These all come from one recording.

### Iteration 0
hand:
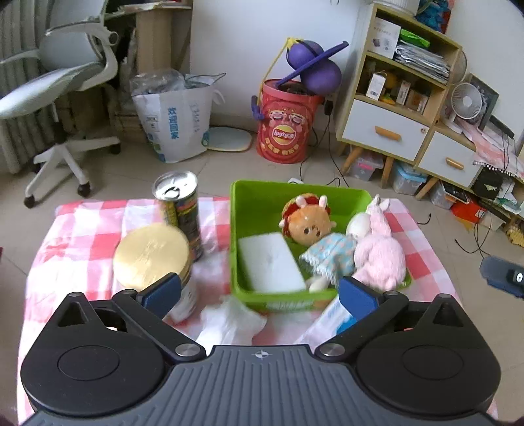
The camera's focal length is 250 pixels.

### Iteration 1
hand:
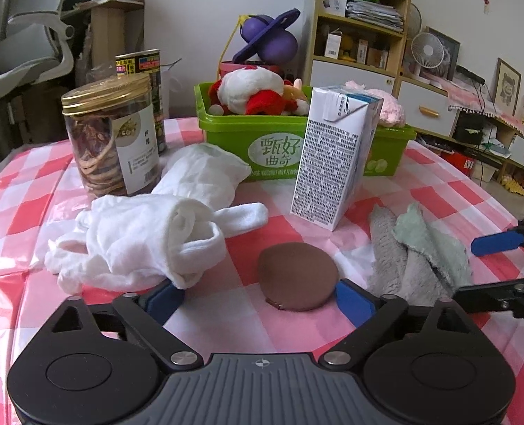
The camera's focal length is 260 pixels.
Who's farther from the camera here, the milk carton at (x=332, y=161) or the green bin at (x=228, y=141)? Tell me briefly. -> Probably the green bin.
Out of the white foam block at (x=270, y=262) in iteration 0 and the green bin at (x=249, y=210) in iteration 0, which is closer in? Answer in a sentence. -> The white foam block is nearer the lens.
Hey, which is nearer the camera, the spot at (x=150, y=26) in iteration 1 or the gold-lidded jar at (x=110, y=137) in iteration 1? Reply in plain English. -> The gold-lidded jar at (x=110, y=137) in iteration 1, by the look of it.
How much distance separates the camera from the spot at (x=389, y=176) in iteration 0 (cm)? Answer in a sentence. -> It's roughly 110.7cm from the lens.
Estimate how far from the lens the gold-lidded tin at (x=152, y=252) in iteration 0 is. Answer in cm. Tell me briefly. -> 22.7cm or so.
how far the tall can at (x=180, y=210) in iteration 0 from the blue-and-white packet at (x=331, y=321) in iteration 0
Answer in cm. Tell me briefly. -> Estimated: 19.6cm.
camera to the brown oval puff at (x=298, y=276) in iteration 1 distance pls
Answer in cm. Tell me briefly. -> About 15.5cm from the camera.
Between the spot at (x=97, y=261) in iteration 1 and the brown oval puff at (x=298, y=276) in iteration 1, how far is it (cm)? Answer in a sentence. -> That's roughly 12.2cm.
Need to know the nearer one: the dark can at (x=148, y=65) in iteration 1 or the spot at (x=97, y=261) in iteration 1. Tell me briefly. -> Closer: the spot at (x=97, y=261) in iteration 1
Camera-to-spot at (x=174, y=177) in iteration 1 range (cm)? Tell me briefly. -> Somewhere near 17.2cm.
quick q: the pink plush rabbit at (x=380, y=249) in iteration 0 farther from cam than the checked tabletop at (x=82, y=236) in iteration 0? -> No.
